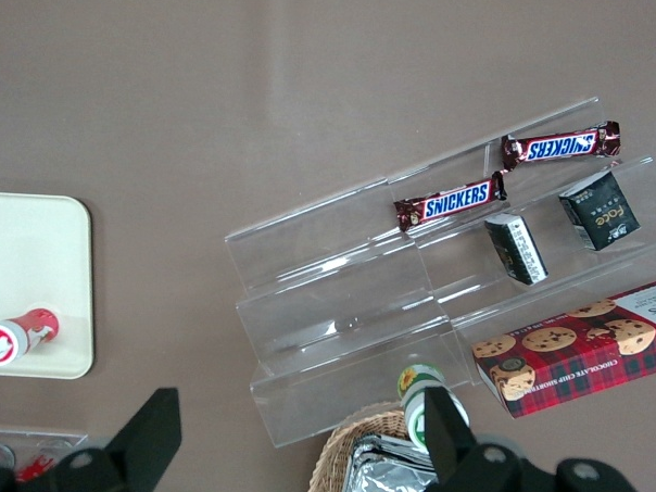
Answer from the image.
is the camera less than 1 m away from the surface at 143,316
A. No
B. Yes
B. Yes
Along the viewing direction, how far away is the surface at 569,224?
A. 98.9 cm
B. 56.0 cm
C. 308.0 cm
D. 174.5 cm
B. 56.0 cm
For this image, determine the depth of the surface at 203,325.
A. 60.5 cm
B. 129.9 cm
A. 60.5 cm
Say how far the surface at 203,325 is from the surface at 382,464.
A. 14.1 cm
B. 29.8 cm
B. 29.8 cm
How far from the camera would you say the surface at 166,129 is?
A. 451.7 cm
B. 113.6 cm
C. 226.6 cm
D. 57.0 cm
D. 57.0 cm
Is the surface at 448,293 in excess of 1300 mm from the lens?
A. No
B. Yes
A. No
